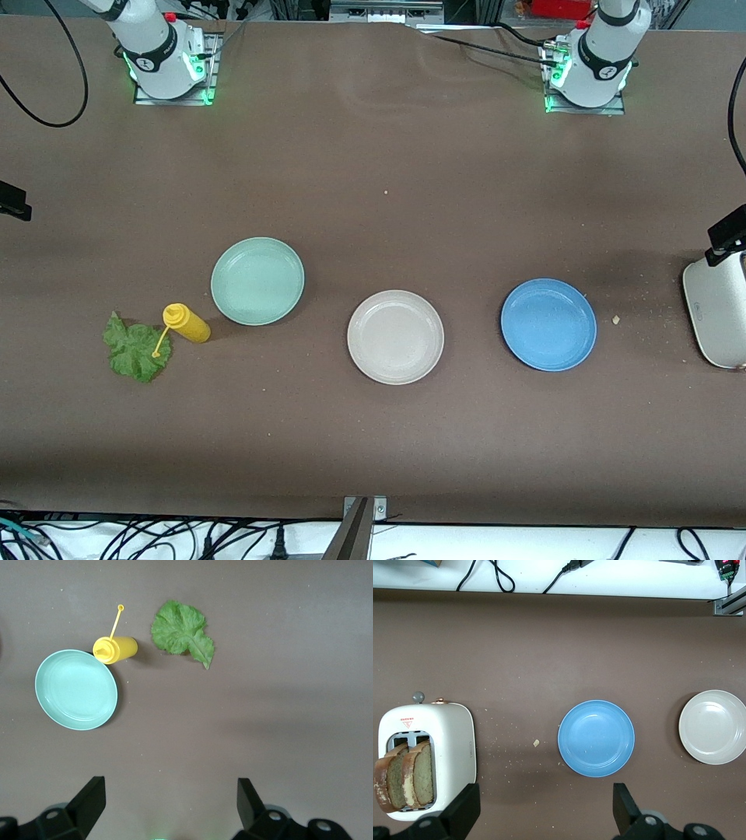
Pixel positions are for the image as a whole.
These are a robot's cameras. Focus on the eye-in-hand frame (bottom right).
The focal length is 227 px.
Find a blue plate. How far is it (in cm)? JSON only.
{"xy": [595, 737], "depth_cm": 59.5}
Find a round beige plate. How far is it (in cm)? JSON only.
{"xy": [713, 727], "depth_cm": 60.9}
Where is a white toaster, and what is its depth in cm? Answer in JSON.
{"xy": [449, 735], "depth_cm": 44.6}
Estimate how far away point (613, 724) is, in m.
0.595
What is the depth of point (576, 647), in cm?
60.4
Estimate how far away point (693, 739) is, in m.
0.605
